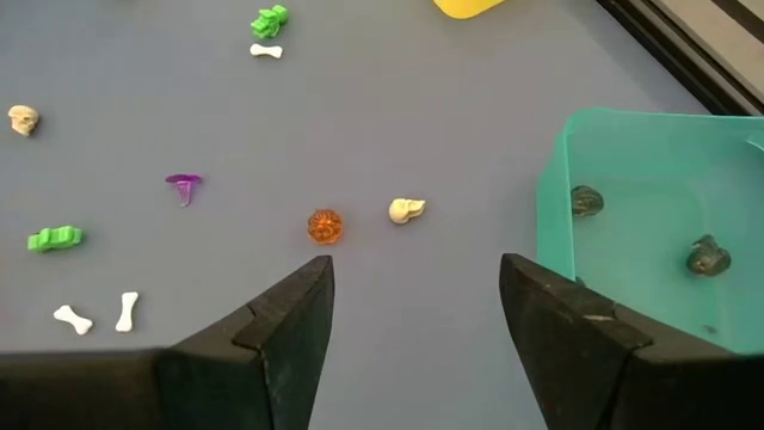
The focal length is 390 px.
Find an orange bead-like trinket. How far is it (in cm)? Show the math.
Location: (325, 221)
Edges: (308, 226), (343, 226)
Span in the image = 343 − 308 = 35 px
True span ≈ 2.3 cm
Depth = focal length × true span / span in the image = 390 × 2.3 / 35 = 25.6 cm
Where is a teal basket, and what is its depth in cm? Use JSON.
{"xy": [672, 166], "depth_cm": 25.1}
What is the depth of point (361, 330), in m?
0.244
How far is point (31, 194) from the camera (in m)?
0.285
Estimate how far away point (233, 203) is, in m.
0.275
